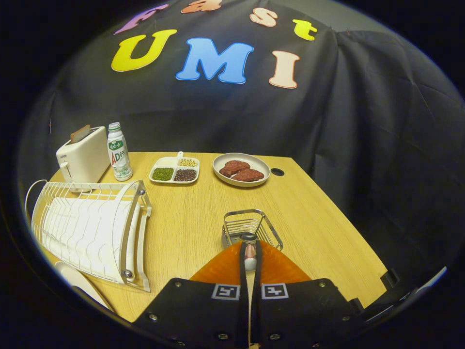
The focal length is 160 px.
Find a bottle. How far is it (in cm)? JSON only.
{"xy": [123, 164], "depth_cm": 34.9}
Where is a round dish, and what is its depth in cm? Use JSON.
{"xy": [256, 164], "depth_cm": 62.3}
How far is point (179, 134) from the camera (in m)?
0.704
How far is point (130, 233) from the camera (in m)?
0.226
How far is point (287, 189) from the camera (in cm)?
54.4
